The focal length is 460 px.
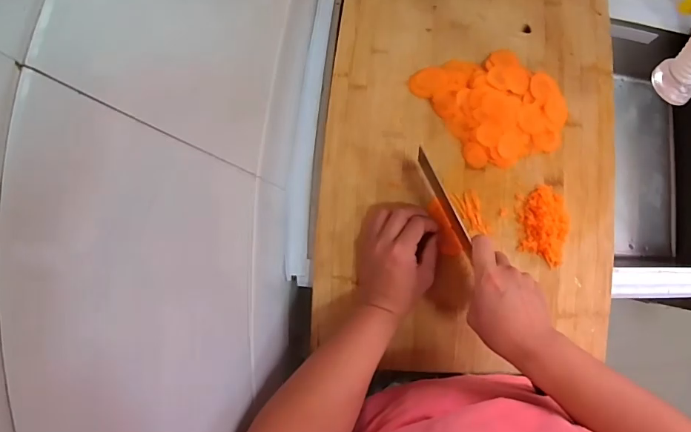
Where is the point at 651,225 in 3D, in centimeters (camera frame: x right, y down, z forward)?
(53.5, 1.9, 67.3)

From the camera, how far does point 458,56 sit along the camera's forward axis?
0.535 metres

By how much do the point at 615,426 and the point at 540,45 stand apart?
0.452 meters

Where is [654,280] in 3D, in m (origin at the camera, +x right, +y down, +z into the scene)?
(0.402, 0.088, 0.495)

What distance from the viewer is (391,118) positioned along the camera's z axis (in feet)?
1.757

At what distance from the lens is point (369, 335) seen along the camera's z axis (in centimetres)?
43.9

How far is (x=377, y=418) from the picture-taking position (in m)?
0.422

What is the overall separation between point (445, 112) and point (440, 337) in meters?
0.264

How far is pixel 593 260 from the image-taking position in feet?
1.593

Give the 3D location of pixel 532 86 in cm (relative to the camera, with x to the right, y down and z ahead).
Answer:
(21.8, -15.7, 49.4)

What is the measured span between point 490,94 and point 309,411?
1.237ft

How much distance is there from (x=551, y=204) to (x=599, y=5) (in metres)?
0.296

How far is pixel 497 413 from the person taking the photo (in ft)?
1.110

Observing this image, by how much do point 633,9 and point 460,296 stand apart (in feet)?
1.673

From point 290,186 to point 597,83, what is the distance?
41.0 cm

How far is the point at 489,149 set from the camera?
0.494 m

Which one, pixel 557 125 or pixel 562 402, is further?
pixel 557 125

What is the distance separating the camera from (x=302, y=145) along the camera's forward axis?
564 millimetres

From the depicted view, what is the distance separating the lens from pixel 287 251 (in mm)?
551
